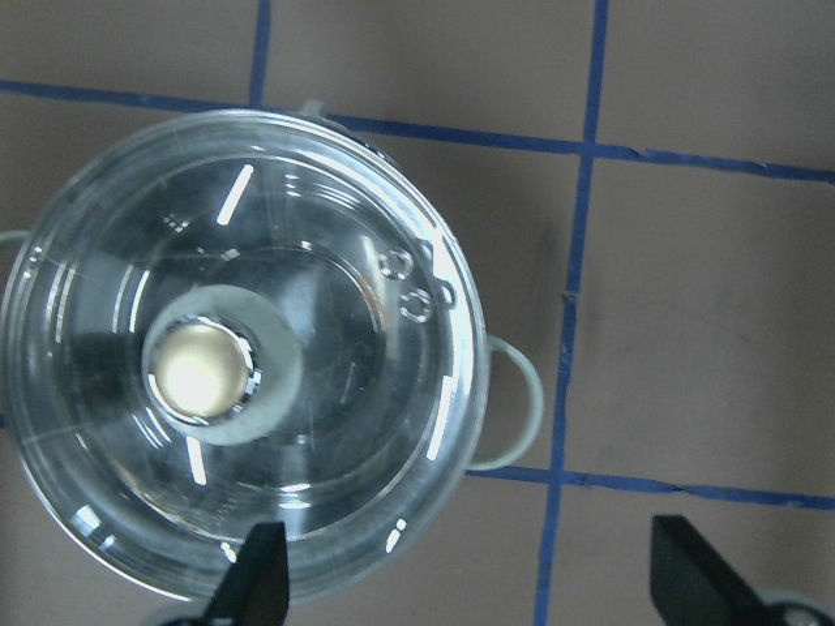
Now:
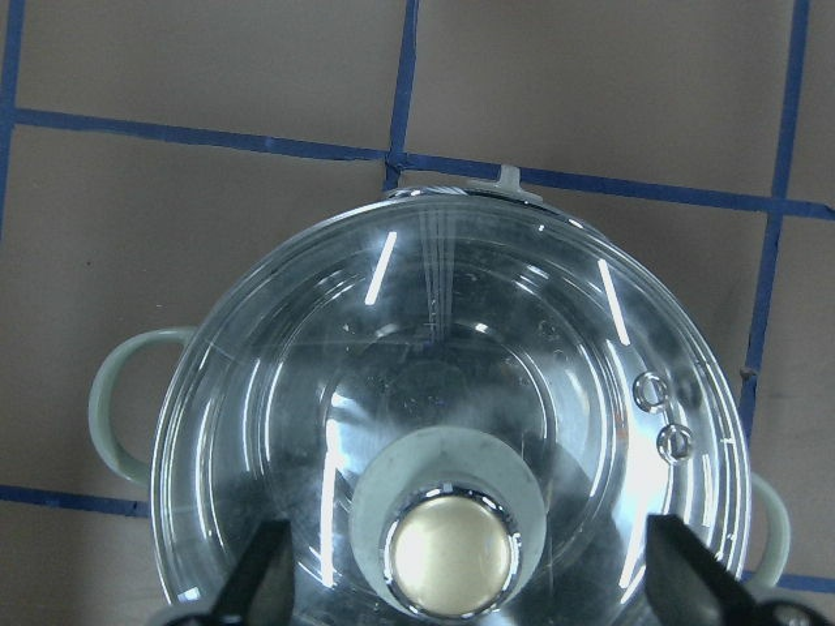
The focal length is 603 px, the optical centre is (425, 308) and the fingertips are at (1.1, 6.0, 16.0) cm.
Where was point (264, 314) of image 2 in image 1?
[100, 216]
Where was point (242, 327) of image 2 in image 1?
[81, 225]
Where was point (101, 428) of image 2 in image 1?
out of view
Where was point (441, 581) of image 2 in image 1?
[190, 385]
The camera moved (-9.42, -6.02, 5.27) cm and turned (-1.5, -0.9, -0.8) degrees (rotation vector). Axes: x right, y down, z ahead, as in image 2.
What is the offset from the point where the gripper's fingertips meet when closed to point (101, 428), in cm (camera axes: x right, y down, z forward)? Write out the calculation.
In image 1: out of view, so can't triangulate
Depth ≈ 25.8 cm
Right of the camera = (x - centre x) * depth / focal length = (101 - 425) * 25.8 / 603 = -13.9 cm
Down from the camera = (y - centre y) * depth / focal length = (428 - 308) * 25.8 / 603 = 5.1 cm
From the fingertips = (right, down, depth) - fingertips = (-13.9, 5.1, 25.8) - (1.1, 6.0, 16.0) = (-15.0, -0.9, 9.8) cm
If I closed now, would that point be between the fingertips? no
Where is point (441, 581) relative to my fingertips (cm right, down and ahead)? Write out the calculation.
In image 1: (190, 385)
Lens distortion: small
Corrected for the turn = (190, 385) rotated by (1.5, 0.9, 0.8) degrees = (201, 365)
Parallax in x = 201 - 441 = -240 px
Pixels from centre = 201 - 425 = -224 px
Depth = (focal length * move right - pixels from centre * move ahead) / parallax = (603 * (-9.42) - (-224) * 5.27) / (-240) = (-5680.26 - (-1180.48)) / (-240) = -4499.78 / (-240) = 18.7 cm
Right of the camera = (x - centre x) * depth / focal length = (441 - 425) * 18.7 / 603 = 0.5 cm
Down from the camera = (y - centre y) * depth / focal length = (581 - 308) * 18.7 / 603 = 8.5 cm
From the fingertips = (right, down, depth) - fingertips = (0.5, 8.5, 18.7) - (1.1, 6.0, 16.0) = (-0.6, 2.5, 2.7) cm
If I closed now, would that point be between the fingertips? no
